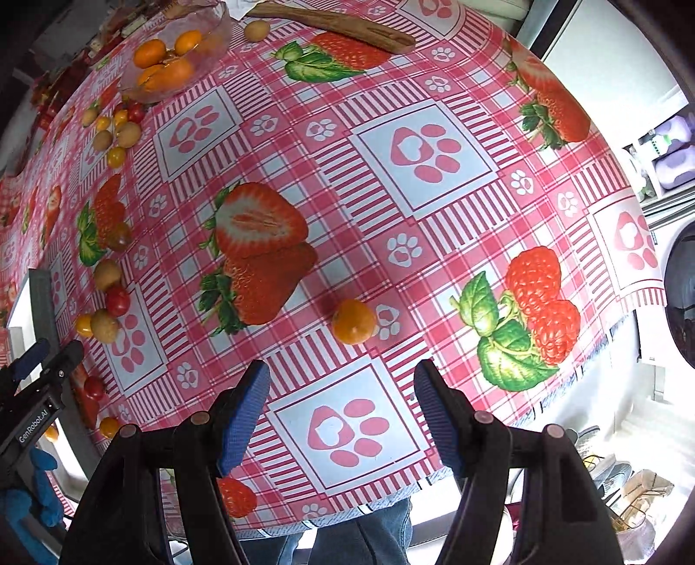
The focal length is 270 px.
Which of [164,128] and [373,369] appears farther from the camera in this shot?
[164,128]

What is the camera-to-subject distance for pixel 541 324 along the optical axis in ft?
0.420

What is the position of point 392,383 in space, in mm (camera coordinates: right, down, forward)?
(27, 47, 138)

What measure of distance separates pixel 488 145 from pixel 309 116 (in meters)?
0.119

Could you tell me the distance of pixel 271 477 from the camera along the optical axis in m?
0.141

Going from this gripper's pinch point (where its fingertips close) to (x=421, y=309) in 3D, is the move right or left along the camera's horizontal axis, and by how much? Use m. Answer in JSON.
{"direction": "right", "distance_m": 0.041}

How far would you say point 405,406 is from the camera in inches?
5.35

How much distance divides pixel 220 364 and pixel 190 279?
2.26 inches

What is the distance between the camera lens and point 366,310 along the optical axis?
128 millimetres

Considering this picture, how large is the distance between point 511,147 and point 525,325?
0.118 meters

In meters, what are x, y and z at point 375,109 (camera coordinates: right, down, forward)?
(0.022, -0.122, 0.143)

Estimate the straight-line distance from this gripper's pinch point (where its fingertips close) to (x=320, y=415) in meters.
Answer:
0.035

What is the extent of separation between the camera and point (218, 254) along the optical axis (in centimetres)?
14.9

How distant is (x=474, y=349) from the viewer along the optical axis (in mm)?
133

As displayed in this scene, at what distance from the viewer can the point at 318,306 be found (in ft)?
0.468

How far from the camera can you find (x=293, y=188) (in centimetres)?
14.6

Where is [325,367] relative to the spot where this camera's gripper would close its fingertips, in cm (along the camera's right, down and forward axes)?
(-1.0, 0.2, 1.2)

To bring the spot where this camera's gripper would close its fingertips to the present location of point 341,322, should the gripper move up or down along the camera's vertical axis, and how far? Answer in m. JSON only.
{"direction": "up", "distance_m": 0.024}

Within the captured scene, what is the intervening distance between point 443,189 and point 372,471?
17.1 cm

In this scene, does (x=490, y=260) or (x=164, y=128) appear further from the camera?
(x=164, y=128)

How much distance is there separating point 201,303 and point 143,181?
0.404 feet

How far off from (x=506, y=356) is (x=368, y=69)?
217 millimetres

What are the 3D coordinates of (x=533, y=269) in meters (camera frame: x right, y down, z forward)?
(0.115, -0.016, 0.130)

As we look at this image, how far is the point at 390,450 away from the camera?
13.5 centimetres
